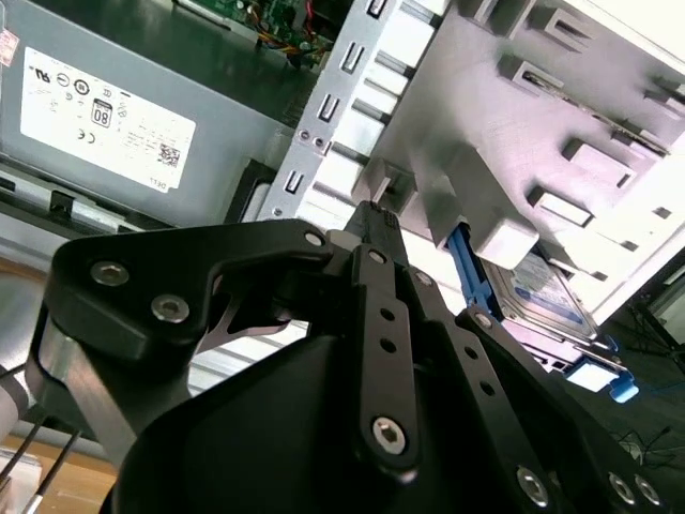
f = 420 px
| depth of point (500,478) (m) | 0.065 |
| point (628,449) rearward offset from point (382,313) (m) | 1.738 |
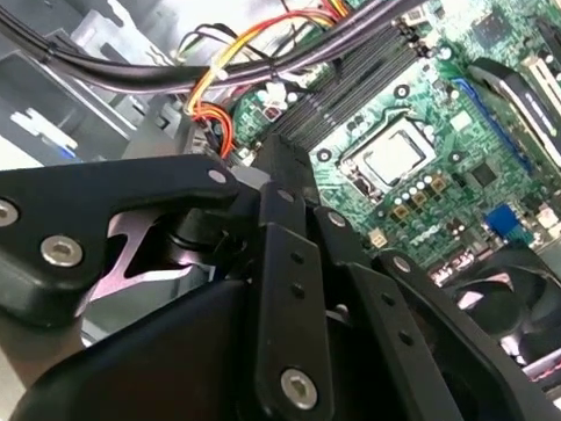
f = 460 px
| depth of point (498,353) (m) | 0.104 |
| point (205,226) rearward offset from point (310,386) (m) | 0.043 |
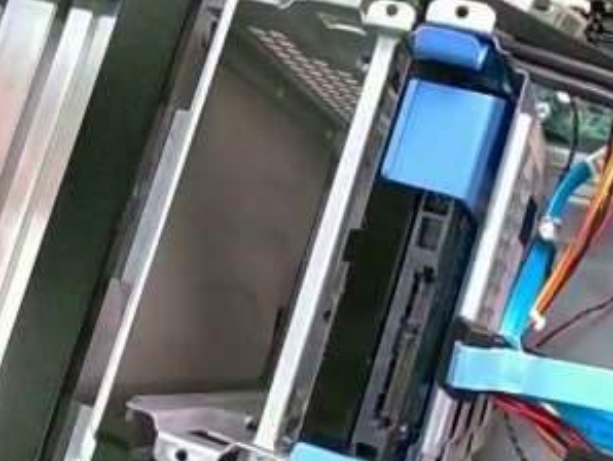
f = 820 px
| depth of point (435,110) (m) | 0.198 |
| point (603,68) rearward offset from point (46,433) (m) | 0.056 |
